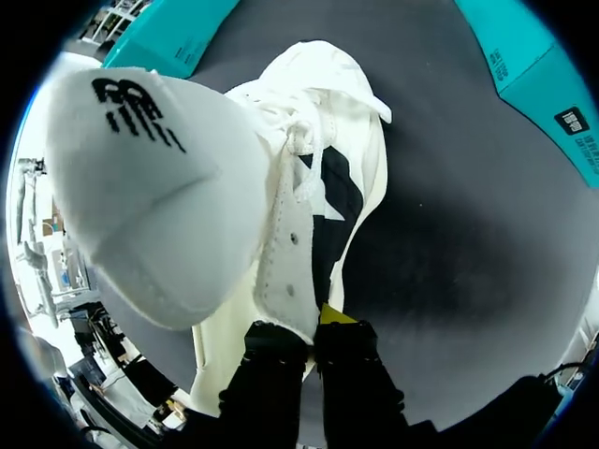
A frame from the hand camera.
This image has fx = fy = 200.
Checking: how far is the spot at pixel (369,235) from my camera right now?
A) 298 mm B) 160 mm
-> B) 160 mm
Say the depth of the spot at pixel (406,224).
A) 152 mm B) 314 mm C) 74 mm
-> A) 152 mm
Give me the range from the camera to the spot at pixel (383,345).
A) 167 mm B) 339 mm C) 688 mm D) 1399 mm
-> A) 167 mm
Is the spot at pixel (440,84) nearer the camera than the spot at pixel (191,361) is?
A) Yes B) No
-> A) Yes
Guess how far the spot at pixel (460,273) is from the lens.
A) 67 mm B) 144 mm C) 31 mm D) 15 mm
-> B) 144 mm
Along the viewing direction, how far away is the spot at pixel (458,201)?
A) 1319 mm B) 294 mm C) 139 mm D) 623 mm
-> C) 139 mm
